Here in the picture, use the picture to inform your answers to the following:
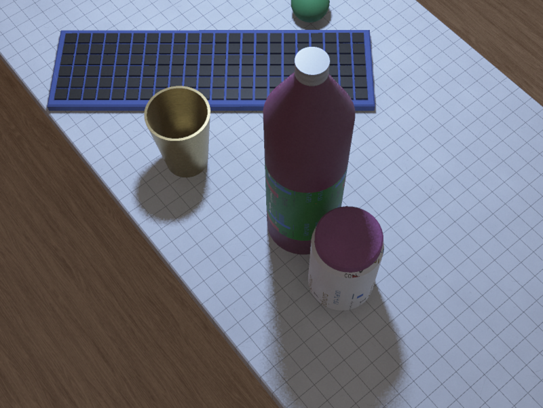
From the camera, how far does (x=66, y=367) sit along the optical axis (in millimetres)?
1745

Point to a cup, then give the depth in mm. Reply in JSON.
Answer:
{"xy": [178, 122], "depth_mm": 924}

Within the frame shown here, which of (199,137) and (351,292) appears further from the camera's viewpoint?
(199,137)

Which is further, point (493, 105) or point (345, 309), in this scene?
point (493, 105)

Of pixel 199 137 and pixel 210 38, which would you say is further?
pixel 210 38

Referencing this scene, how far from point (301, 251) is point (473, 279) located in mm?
205

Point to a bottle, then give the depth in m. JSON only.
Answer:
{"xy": [305, 149], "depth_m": 0.679}

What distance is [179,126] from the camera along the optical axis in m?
0.931

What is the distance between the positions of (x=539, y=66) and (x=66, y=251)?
1.425m

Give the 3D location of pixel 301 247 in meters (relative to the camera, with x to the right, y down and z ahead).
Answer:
(0.035, 0.051, 0.867)

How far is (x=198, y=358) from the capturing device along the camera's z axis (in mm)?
1752

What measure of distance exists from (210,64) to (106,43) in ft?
0.498

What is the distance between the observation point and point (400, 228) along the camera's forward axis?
0.901m

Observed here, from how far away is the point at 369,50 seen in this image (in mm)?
1012

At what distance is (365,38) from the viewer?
3.351ft

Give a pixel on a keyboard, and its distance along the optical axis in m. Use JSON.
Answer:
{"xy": [199, 65], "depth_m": 1.003}

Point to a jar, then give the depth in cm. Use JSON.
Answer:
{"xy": [345, 258], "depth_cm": 74.7}

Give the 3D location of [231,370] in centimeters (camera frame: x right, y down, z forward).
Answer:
(-9.4, 39.1, 173.8)

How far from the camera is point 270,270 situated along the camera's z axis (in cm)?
87.7

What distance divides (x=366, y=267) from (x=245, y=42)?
0.413 meters

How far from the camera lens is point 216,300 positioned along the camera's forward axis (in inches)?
33.89
